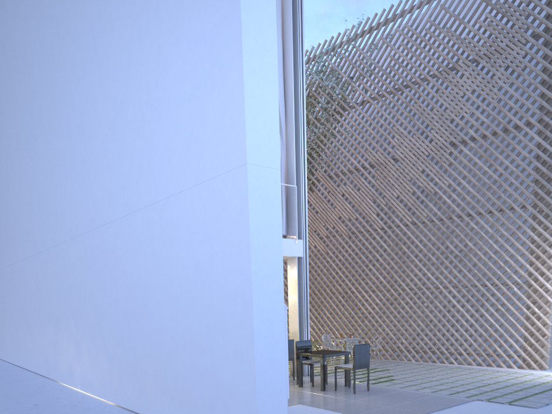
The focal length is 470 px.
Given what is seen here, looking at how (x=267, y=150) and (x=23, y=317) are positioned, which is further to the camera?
(x=23, y=317)

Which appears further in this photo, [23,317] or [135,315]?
[23,317]

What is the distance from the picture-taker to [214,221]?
2.51m

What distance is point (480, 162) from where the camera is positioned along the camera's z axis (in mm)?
5633

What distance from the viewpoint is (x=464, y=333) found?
211 inches

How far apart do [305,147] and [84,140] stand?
2.09 m

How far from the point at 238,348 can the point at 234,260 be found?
0.43 meters

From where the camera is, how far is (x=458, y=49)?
20.1 ft

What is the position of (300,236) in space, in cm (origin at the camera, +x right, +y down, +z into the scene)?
(25, 29, 504)

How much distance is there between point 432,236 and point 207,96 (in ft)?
13.1

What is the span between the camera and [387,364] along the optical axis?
5.54 metres

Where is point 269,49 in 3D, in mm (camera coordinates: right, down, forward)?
(-29, -639, 2510)

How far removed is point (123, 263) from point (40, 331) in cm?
276

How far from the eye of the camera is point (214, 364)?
2441 millimetres

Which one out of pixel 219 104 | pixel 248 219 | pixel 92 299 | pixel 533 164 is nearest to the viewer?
pixel 248 219

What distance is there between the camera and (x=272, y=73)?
2.50 meters

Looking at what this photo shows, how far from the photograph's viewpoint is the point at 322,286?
276 inches

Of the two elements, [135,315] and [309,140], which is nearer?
[135,315]

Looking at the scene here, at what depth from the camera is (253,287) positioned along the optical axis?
223 cm

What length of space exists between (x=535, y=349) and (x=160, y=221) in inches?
164

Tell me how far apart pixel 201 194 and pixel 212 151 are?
0.70 ft

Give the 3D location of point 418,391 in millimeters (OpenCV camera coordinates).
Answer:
(1207, 1459, 3739)

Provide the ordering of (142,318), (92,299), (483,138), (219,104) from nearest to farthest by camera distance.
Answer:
(219,104), (142,318), (92,299), (483,138)
